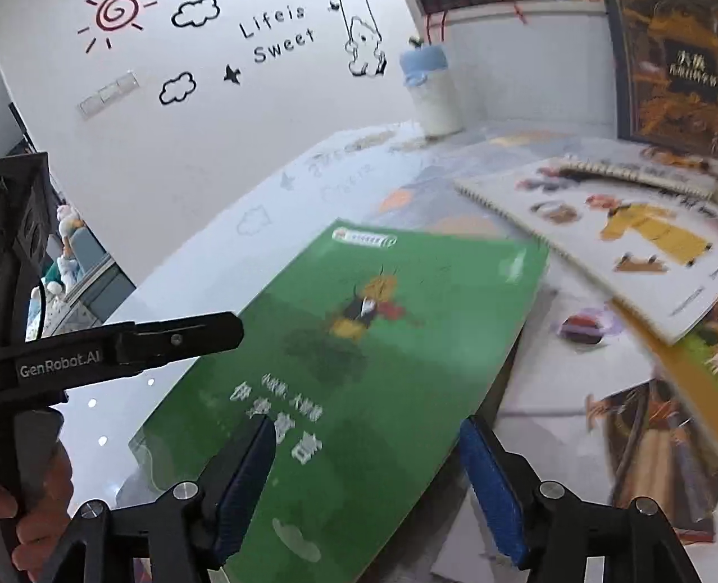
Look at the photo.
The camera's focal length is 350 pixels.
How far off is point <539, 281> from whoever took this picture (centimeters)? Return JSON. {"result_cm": 15.5}
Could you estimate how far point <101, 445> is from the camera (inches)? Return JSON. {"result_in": 8.0}
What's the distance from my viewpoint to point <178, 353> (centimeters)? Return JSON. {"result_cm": 13.4}
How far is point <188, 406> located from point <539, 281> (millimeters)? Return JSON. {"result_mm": 203}
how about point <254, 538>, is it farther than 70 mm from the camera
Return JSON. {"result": true}
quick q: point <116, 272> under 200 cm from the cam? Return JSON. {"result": true}
